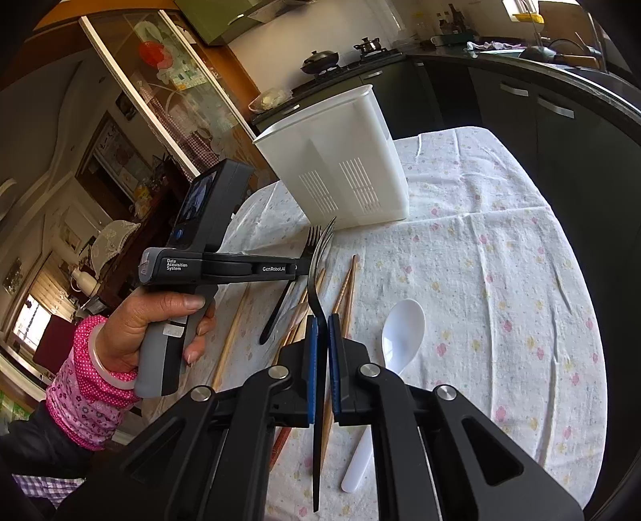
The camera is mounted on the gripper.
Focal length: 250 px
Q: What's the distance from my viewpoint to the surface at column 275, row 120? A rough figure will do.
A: about 163 centimeters
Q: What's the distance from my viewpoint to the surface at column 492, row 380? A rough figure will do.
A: about 13 centimeters
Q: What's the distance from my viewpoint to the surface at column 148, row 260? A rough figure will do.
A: about 15 centimeters
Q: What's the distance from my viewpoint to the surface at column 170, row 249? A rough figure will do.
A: about 15 centimeters
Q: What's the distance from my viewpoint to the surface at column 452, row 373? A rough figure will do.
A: about 15 centimeters
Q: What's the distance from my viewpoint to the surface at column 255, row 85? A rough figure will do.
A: about 184 centimeters
